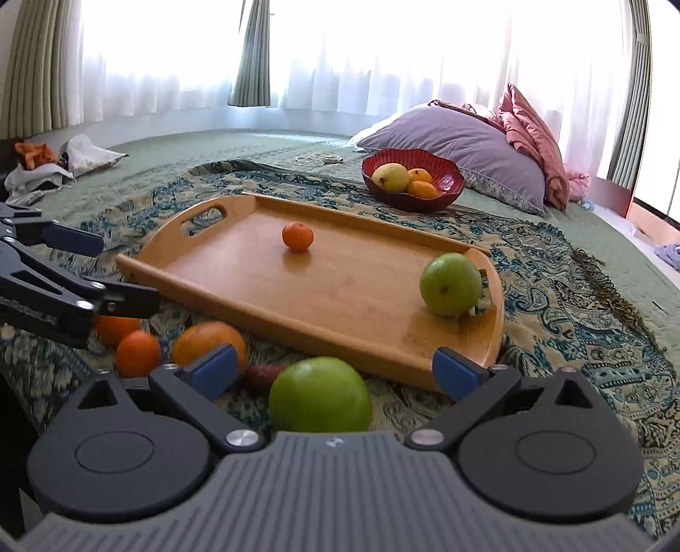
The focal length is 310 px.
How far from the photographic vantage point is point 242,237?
0.379 meters

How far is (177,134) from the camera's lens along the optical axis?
1.350m

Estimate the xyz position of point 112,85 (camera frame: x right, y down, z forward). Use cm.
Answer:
(-89.9, -74.4, 87.0)

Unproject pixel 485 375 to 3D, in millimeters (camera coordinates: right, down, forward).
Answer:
(48, 34, 90)

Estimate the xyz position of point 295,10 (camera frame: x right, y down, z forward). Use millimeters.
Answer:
(-239, -1534, 1394)

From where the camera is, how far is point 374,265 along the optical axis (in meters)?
0.354

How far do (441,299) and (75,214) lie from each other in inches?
23.64

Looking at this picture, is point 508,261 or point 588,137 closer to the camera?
point 508,261

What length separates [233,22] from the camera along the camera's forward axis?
4.628ft

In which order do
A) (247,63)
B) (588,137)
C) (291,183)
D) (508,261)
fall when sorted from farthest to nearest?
1. (247,63)
2. (588,137)
3. (291,183)
4. (508,261)

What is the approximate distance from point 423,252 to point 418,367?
0.223 m

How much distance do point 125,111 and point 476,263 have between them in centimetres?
138.5

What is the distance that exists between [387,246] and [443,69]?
148.1cm

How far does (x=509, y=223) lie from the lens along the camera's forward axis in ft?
1.958

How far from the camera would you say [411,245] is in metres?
0.413

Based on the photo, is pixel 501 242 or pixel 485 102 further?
pixel 485 102

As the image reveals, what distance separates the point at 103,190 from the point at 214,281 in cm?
50.6

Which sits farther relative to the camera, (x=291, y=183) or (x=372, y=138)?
(x=372, y=138)

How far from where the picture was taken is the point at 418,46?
4.393 feet

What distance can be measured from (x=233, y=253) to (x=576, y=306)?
434 mm

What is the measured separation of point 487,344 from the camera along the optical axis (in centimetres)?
21.8

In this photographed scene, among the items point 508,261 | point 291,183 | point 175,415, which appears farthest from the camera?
point 291,183

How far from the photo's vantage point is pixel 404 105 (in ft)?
4.961
